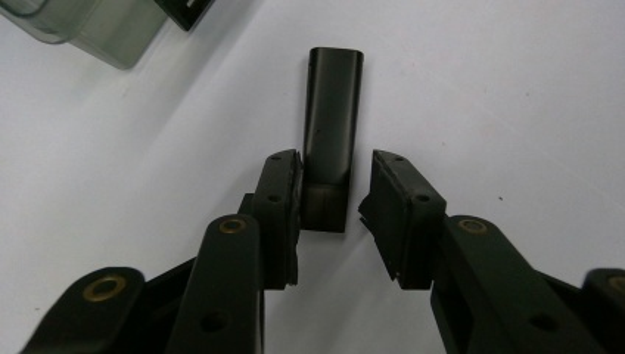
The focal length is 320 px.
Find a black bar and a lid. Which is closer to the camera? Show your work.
Black bar: at (335, 67), depth ≈ 10.5 cm
Lid: at (53, 18), depth ≈ 7.6 cm
Comparison: 7.6 < 10.5
Closer to the camera: lid
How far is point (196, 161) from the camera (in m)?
0.11
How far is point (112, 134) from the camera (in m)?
0.11
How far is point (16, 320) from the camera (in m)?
0.11
